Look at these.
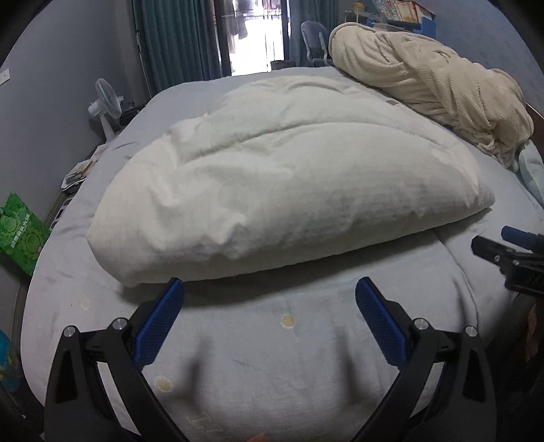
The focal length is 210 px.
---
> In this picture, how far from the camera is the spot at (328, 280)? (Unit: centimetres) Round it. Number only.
17
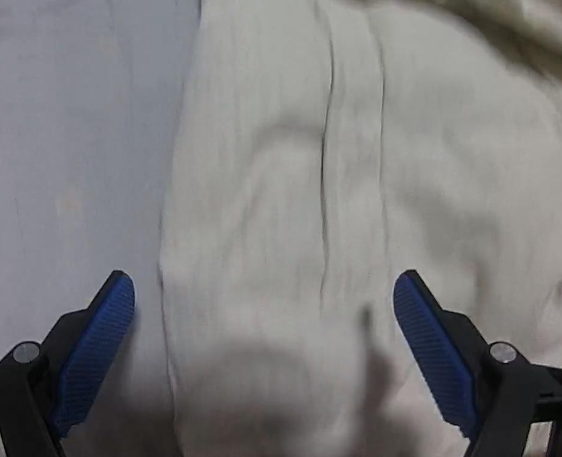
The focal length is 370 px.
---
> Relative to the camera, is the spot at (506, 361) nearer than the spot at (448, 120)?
yep
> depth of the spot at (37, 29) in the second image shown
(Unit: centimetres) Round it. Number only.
17
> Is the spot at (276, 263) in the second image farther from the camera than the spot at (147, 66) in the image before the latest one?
nope
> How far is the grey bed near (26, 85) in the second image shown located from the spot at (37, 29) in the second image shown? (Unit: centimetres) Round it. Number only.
4
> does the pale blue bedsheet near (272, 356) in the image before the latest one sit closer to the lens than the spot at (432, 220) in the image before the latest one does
yep
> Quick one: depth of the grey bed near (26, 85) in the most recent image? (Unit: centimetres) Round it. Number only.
16
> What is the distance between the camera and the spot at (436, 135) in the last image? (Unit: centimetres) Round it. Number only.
15
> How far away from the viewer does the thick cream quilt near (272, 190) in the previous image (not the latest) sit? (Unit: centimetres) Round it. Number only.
14
